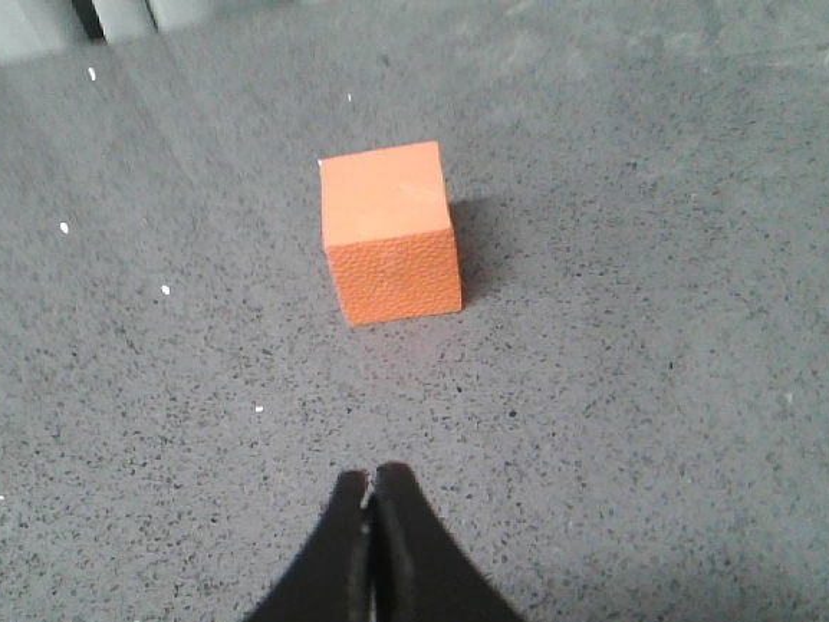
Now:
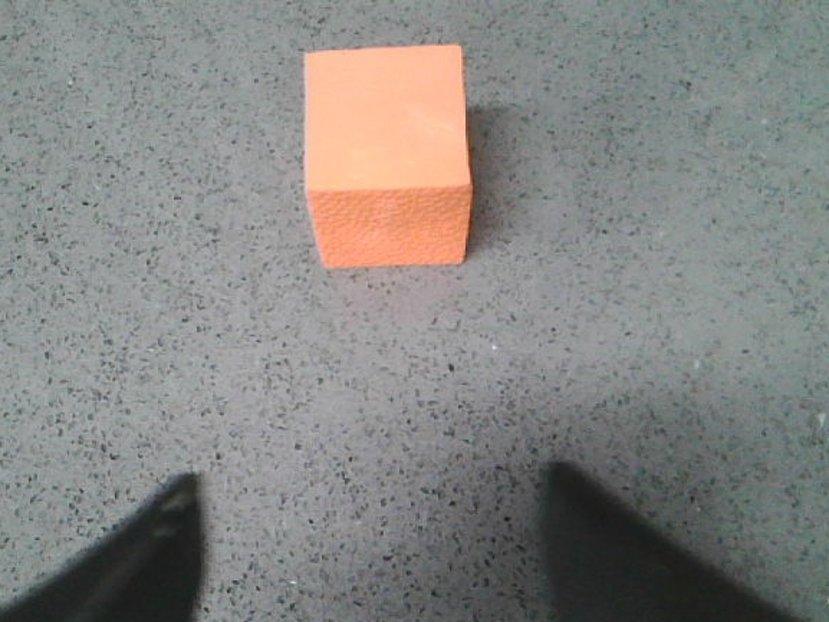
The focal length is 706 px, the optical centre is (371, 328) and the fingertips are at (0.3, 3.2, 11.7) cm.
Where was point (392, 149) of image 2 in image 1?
[390, 212]
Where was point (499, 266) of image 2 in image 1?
[493, 309]
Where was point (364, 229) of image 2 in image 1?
[375, 280]
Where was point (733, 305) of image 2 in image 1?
[696, 317]
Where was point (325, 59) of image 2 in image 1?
[336, 161]
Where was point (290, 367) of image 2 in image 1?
[323, 402]
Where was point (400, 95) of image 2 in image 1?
[393, 178]
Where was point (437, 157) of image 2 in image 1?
[424, 212]
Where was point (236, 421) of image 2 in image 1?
[279, 449]
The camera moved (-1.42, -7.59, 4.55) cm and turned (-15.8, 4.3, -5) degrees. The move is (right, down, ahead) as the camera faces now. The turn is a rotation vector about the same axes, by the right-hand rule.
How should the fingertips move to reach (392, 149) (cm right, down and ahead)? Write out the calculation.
Match in image 1: (390, 212)
Lens distortion: small
With the camera's turn undone = (390, 212) rotated by (15.8, -4.3, 5) degrees = (356, -3)
Parallax in y = -3 - 149 = -152 px
Pixels from centre = -3 - 328 = -331 px
Depth = (focal length · move down - pixels from centre · move ahead) / parallax = (706 · (-7.59) - (-331) · 4.55) / (-152) = (-5358.54 - (-1506.05)) / (-152) = -3852.49 / (-152) = 25.3 cm
Right of the camera = (x - centre x) · depth / focal length = (392 - 371) · 25.3 / 706 = 0.8 cm
Down from the camera = (y - centre y) · depth / focal length = (149 - 328) · 25.3 / 706 = -6.4 cm
Offset = (right, down, depth) - fingertips = (0.8, -6.4, 25.3) - (0.3, 3.2, 11.7) = (0.5, -9.6, 13.6) cm
Between the fingers? no
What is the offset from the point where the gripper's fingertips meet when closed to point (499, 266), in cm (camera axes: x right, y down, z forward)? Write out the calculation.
Match in image 1: (493, 309)
Lens distortion: small
With the camera's turn undone = (493, 309) rotated by (15.8, -4.3, 5) degrees = (453, 118)
Parallax in y = 118 - 266 = -148 px
Pixels from centre = 118 - 328 = -210 px
Depth = (focal length · move down - pixels from centre · move ahead) / parallax = (706 · (-7.59) - (-210) · 4.55) / (-148) = (-5358.54 - (-955.5)) / (-148) = -4403.04 / (-148) = 29.8 cm
Right of the camera = (x - centre x) · depth / focal length = (499 - 371) · 29.8 / 706 = 5.4 cm
Down from the camera = (y - centre y) · depth / focal length = (266 - 328) · 29.8 / 706 = -2.6 cm
Offset = (right, down, depth) - fingertips = (5.4, -2.6, 29.8) - (0.3, 3.2, 11.7) = (5.1, -5.8, 18.1) cm
Between the fingers? no
